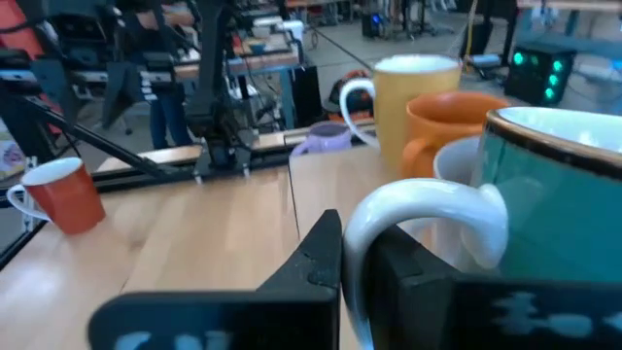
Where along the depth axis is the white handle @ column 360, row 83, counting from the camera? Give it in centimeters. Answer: 35.9 centimeters
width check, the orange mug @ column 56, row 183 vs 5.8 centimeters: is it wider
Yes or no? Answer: yes
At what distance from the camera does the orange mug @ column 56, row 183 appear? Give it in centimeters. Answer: 53.6 centimeters
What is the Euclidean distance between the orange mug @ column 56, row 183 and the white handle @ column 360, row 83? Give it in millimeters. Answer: 536 millimeters
